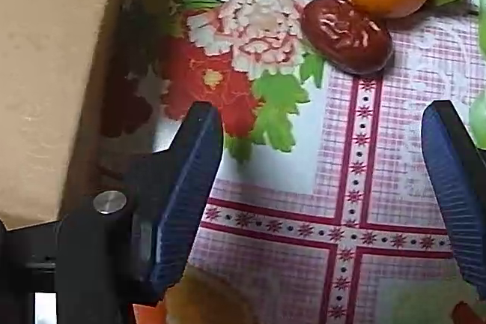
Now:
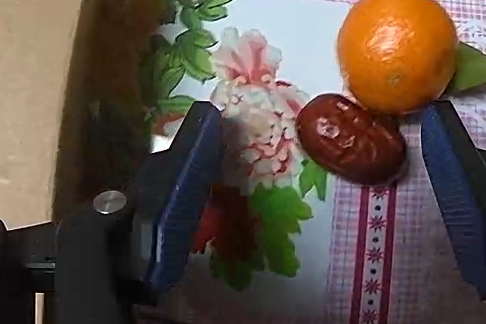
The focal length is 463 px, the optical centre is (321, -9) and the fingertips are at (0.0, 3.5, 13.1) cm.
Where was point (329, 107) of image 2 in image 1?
[329, 1]
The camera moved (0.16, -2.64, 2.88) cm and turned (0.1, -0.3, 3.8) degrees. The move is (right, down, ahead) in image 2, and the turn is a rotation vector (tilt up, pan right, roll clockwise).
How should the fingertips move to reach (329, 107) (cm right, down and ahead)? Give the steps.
Match in image 1: (329, 1)
Lens distortion: small
With the camera's turn undone = (329, 1) rotated by (-0.1, 0.3, -3.8) degrees = (332, 1)
Shift in y = 1 - 107 = -106 px
Pixels from centre = 1 - (-9) = 10 px
Depth = (focal length · move down - pixels from centre · move ahead) / shift = (463 · (-2.64) - 10 · 2.88) / (-106) = (-1222.32 - 28.8) / (-106) = -1251.12 / (-106) = 11.8 cm
Right of the camera = (x - centre x) · depth / focal length = (329 - 321) · 11.8 / 463 = 0.2 cm
Down from the camera = (y - centre y) · depth / focal length = (107 - (-9)) · 11.8 / 463 = 3.0 cm
Offset = (right, down, depth) - fingertips = (0.2, 3.0, 11.8) - (0.0, 3.5, 13.1) = (0.2, -0.5, -1.3) cm
If I closed now, would that point be between the fingertips? yes
